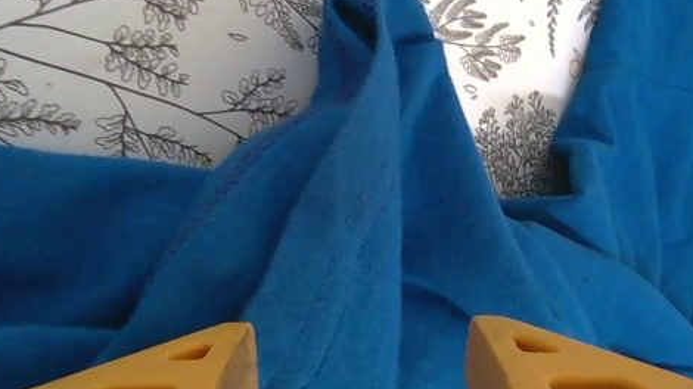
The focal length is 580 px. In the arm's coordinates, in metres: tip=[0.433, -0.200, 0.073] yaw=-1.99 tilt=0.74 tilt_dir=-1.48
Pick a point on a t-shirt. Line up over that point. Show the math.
T-shirt: pixel (372, 221)
Where the gripper would land: (319, 323)
Error right in the image ≈ 0.013 m
Error up in the image ≈ 0.017 m
Image right, in the arm's axes = (cos(yaw), sin(yaw)) = (cos(-1.99), sin(-1.99)) = (-0.407, -0.913)
Image up, in the arm's axes = (-sin(yaw), cos(yaw)) = (0.913, -0.407)
Move = error right · image right + error up · image up = 0.013 · (-0.407, -0.913) + 0.017 · (0.913, -0.407) = (0.010, -0.019) m
Goal = tip + move = (0.433, -0.200) + (0.010, -0.019) = (0.443, -0.219) m
Distance to move = √(0.010² + (-0.019)²) = 0.021 m
Lined up to begin with (within 0.02 m)? 0.021 ≥ 0.02, so no
